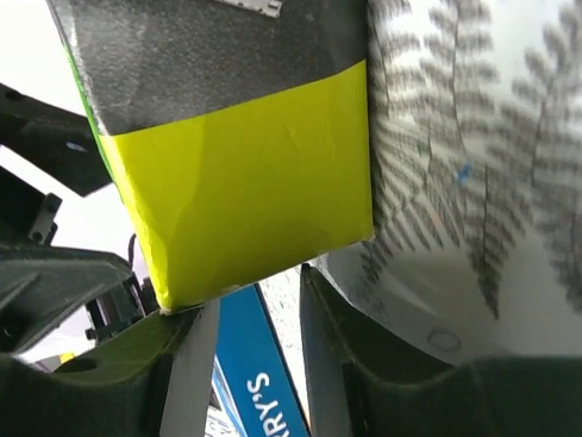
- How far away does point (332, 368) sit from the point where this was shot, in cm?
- The depth is 7.8 cm.
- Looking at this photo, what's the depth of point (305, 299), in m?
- 0.123 m.
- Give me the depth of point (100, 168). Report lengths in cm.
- About 24.3 cm from the camera.
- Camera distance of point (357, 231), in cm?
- It's about 11.2 cm away.
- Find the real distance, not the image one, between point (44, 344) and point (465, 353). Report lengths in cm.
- Roughly 55.1 cm.
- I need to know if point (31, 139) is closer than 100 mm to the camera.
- nope
